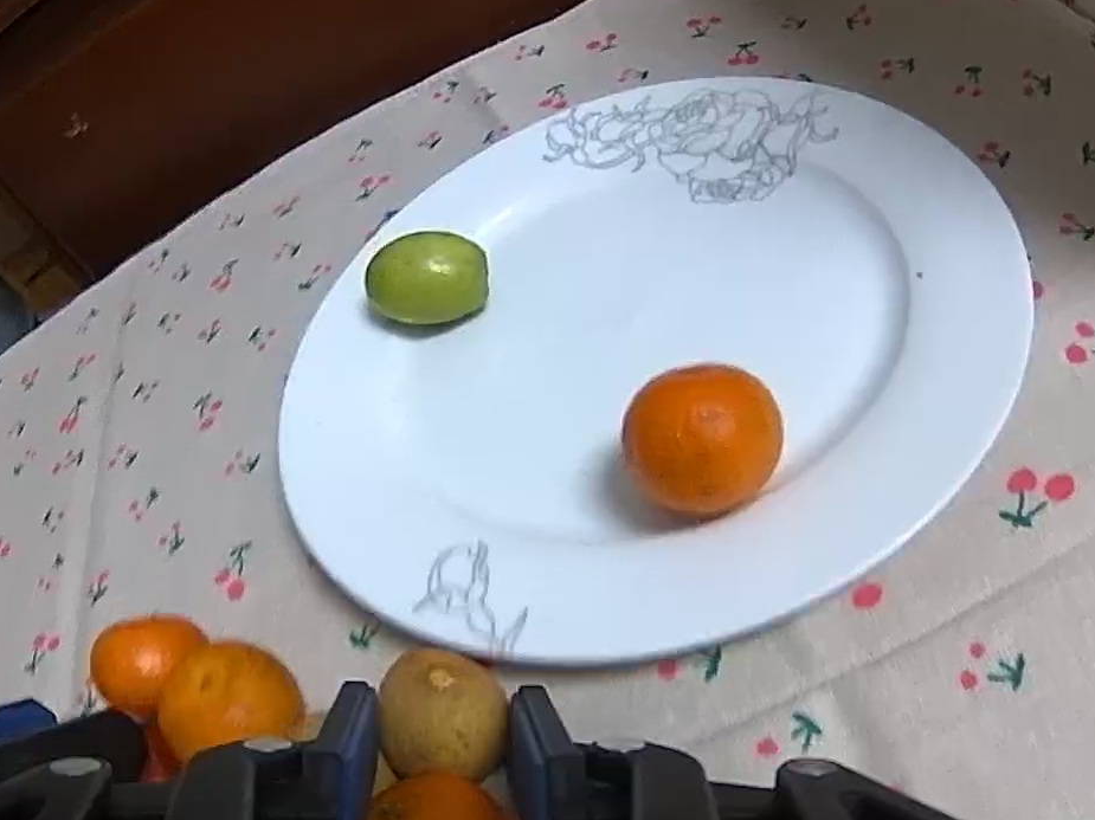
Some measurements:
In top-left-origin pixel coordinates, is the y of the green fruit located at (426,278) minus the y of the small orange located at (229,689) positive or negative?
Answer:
negative
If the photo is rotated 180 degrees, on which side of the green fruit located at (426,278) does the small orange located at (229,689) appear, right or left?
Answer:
right
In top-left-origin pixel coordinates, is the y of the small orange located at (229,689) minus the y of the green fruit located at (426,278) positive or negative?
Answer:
positive
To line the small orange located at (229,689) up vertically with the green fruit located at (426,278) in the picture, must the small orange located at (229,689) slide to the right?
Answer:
yes
